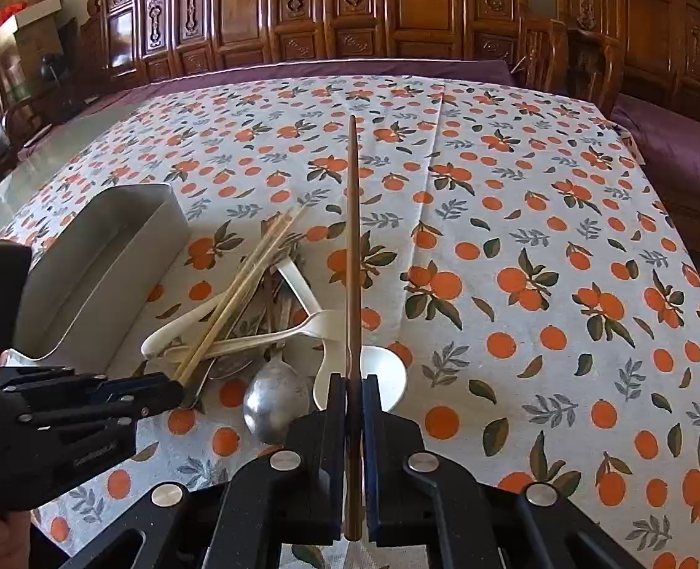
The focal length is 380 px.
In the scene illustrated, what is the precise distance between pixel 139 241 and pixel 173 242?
0.046 metres

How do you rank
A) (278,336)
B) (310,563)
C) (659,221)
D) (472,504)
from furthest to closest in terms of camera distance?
(659,221) > (278,336) > (310,563) > (472,504)

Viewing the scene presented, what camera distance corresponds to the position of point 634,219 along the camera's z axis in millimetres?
321

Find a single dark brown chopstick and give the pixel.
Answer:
(352, 261)

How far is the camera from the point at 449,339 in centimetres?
24.9

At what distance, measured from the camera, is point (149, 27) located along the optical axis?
1261 mm

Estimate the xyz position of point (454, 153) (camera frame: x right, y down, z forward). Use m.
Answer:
(0.123, -0.155, 0.416)

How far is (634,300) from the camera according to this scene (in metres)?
0.251

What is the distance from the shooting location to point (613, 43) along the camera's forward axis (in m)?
0.519

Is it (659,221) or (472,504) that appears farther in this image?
(659,221)

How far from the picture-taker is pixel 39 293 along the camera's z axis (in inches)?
10.89

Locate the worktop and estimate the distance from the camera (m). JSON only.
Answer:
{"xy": [539, 261], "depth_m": 0.291}

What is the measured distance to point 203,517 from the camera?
0.064 meters

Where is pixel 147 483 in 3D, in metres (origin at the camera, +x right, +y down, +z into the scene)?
(-0.129, 0.125, 0.192)

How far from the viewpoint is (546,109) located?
51.4cm

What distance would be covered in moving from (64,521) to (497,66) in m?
1.357

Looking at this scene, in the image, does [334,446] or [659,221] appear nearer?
[334,446]

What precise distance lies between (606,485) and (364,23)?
139.1 cm

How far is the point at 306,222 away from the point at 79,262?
0.824ft
